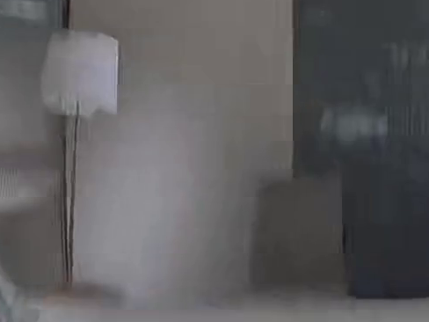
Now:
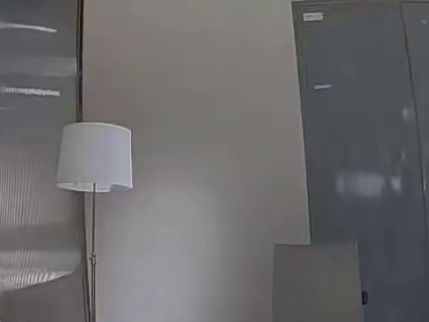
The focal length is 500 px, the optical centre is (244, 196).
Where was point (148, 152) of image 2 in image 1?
[134, 74]
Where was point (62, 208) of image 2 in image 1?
[42, 127]
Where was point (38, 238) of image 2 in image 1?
[16, 156]
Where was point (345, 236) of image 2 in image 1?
[329, 172]
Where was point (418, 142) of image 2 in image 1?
[408, 82]
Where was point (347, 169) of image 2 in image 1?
[335, 105]
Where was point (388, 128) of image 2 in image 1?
[379, 66]
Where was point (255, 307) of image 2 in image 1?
[233, 235]
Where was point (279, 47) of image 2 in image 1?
out of view
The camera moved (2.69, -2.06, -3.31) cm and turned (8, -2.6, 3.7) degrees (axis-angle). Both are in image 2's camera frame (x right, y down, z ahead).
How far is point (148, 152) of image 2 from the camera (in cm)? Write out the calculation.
In image 1: (134, 74)
Lens distortion: too large to triangulate
Depth ≈ 303.7 cm
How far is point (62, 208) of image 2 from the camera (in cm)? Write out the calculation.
In image 1: (42, 127)
Lens distortion: too large to triangulate
Depth ≈ 268.3 cm
